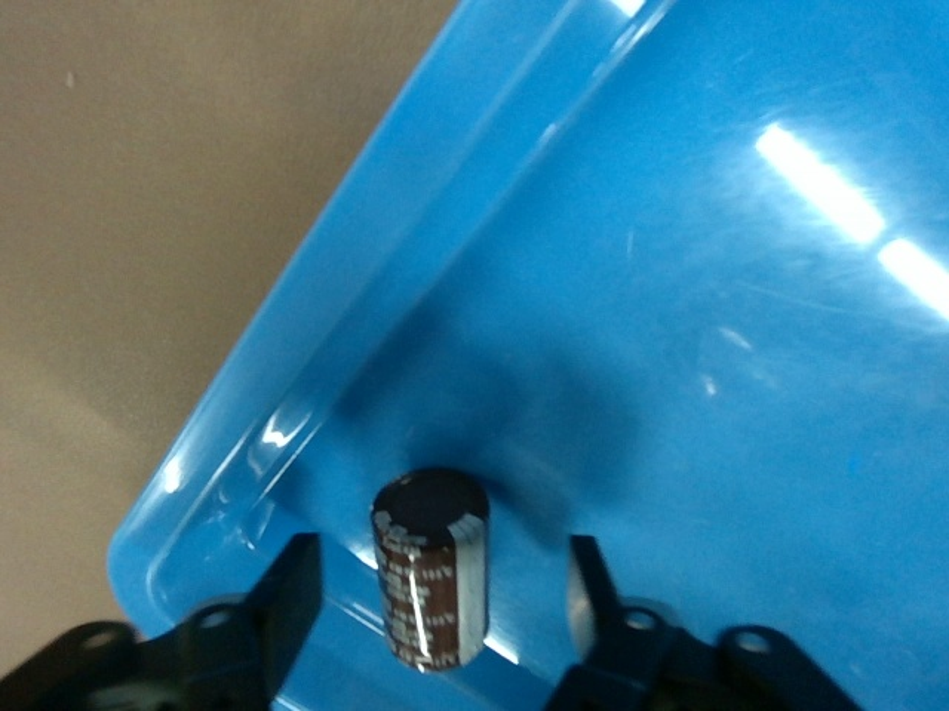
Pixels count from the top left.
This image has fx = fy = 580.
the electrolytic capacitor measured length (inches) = 2
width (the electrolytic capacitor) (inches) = 1
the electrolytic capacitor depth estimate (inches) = 5
